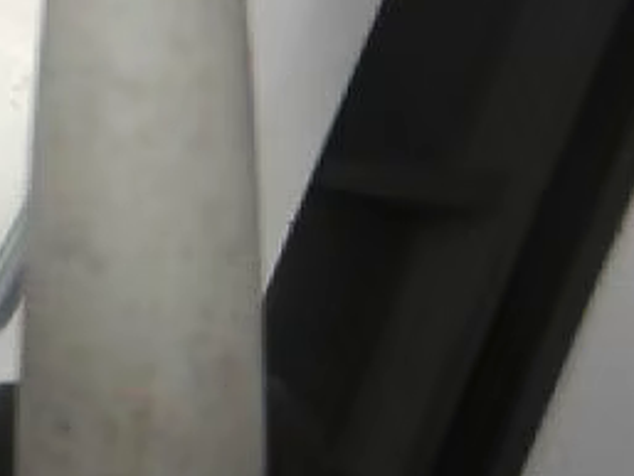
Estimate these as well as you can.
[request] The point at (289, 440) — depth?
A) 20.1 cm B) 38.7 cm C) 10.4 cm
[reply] C
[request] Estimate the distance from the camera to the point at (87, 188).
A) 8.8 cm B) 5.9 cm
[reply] A
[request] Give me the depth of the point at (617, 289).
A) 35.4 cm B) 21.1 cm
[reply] A
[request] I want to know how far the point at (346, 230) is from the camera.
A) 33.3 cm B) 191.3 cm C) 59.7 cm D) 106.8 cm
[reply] A
